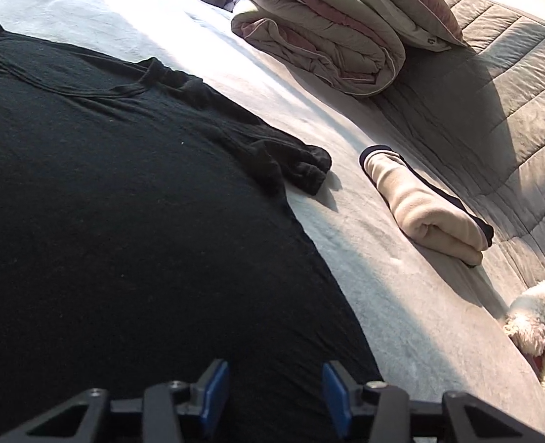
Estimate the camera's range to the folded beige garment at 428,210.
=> 42.5 cm
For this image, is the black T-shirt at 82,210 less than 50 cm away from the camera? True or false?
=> true
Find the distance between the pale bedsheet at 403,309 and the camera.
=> 30.4 cm
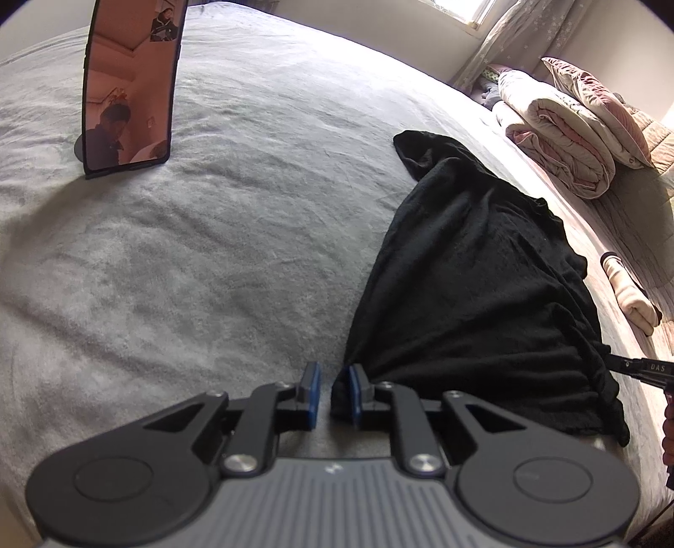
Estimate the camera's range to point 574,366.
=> 25.2 cm
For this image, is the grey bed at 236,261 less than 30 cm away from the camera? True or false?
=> true
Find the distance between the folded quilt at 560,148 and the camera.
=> 84.9 cm
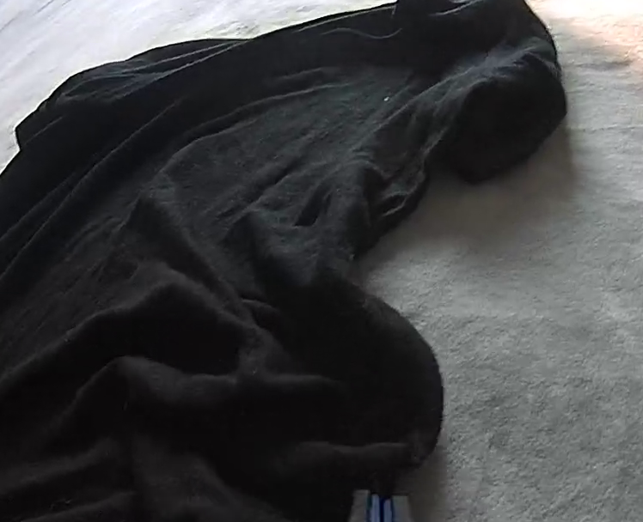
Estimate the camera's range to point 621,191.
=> 22.7 cm
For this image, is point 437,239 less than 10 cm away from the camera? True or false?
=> false
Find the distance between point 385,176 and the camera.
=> 25.5 cm
